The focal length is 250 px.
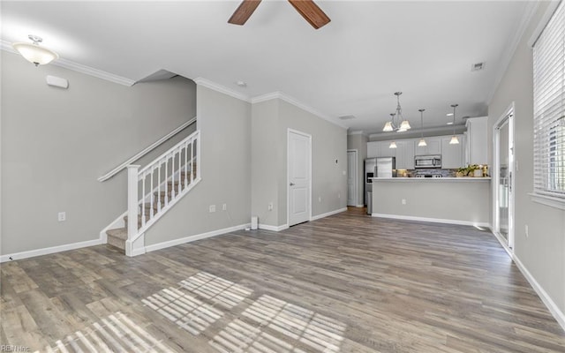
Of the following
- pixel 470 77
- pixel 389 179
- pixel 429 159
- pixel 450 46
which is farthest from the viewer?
pixel 429 159

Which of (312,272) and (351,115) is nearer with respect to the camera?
(312,272)

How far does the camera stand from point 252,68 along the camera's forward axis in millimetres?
3709

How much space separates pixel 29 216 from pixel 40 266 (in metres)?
0.76

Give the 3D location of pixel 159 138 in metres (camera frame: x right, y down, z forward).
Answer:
(-2.29, -0.70, 4.65)

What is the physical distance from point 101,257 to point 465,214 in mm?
6676

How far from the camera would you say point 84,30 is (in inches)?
107

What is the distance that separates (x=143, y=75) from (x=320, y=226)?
4.19 metres

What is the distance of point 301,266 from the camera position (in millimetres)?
2871

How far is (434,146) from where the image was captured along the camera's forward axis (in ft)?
26.1

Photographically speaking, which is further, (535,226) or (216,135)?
(216,135)

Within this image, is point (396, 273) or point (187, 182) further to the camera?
point (187, 182)

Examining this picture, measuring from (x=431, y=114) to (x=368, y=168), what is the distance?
2.80 metres

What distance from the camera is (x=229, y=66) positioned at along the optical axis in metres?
3.65

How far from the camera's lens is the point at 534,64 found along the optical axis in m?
2.27

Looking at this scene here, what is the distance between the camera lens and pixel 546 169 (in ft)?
6.79

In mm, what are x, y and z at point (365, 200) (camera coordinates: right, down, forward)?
(2897, 843, 8695)

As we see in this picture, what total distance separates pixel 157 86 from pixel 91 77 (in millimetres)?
1040

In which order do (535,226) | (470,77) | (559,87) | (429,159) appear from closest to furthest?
(559,87) < (535,226) < (470,77) < (429,159)

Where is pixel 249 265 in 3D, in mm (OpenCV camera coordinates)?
(-389, 1042, 2941)

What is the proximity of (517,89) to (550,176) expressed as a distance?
1.41 m

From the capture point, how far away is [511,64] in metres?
3.12

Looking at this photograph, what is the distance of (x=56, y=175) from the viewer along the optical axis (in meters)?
3.43
